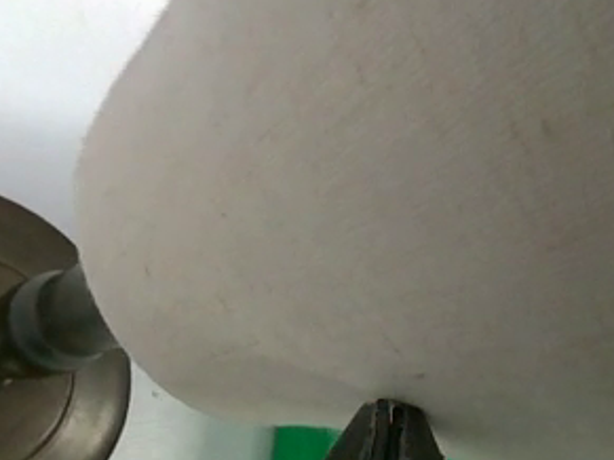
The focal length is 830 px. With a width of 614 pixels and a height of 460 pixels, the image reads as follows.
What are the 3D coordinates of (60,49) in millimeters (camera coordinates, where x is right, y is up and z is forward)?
(-122, 89, 449)

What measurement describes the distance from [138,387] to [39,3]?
0.198 m

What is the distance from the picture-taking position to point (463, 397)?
128 millimetres

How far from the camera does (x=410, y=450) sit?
4.44 inches

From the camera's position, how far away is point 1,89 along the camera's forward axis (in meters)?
0.421

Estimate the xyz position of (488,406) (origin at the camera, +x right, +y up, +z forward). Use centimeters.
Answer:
(2.8, -2.7, 12.6)

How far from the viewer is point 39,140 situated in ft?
1.400

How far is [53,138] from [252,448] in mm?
189

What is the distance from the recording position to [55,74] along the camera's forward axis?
44.4 cm

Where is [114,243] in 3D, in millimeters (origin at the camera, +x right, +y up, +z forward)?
(-39, -3, 177)

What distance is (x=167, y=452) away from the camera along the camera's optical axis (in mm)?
422

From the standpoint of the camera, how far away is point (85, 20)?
46.5 centimetres

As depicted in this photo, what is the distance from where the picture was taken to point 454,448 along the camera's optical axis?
0.141m

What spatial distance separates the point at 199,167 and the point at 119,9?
364 mm

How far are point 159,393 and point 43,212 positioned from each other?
0.104 meters

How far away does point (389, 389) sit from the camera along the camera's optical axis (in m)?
0.138
